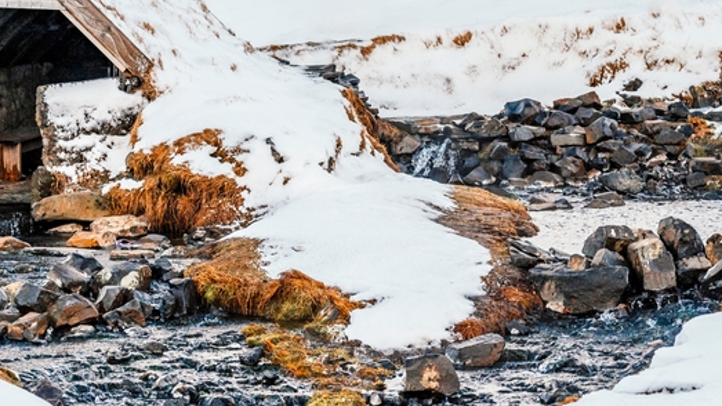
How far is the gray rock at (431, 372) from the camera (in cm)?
717.2
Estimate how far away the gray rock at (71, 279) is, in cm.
906.2
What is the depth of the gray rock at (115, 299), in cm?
885.9
